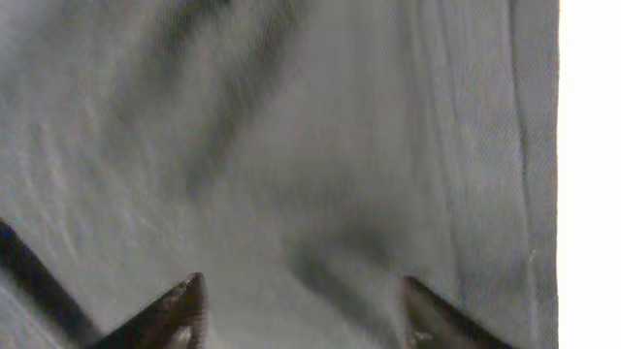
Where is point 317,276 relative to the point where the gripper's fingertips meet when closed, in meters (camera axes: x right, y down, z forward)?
(0.004, 0.004, 0.024)

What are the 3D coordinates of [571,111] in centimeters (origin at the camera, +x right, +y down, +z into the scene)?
(6.8, -1.6, 8.0)

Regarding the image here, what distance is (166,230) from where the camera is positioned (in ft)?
0.441

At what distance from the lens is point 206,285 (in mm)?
138

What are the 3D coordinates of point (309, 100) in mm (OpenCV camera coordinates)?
(0, -23, 100)

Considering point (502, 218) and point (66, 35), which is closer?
point (502, 218)

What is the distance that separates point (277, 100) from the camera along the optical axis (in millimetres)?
103

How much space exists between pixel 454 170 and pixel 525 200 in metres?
0.021

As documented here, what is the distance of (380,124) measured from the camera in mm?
95

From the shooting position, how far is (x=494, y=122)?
0.086m

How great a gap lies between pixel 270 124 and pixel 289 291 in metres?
0.067

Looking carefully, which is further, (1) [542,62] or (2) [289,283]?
(2) [289,283]

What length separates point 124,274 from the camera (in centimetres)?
15.2

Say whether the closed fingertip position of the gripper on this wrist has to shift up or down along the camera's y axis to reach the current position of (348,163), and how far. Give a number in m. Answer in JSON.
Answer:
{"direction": "up", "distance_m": 0.038}

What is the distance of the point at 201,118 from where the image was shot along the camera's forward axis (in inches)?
4.44

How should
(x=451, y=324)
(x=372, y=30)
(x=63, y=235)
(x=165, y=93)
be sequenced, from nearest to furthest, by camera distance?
1. (x=451, y=324)
2. (x=372, y=30)
3. (x=165, y=93)
4. (x=63, y=235)

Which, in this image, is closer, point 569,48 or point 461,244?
point 569,48

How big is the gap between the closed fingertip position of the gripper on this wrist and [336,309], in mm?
34

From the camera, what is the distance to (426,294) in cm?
7.7

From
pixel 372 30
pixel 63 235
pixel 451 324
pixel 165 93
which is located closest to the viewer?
pixel 451 324

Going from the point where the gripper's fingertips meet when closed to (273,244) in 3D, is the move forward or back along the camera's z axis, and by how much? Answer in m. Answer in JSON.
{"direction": "forward", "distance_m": 0.026}

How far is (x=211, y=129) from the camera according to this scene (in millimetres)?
113

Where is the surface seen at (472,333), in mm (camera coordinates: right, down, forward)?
(31, 31, 59)

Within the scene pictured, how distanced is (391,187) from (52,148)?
0.147 meters

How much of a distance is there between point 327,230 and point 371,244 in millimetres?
16
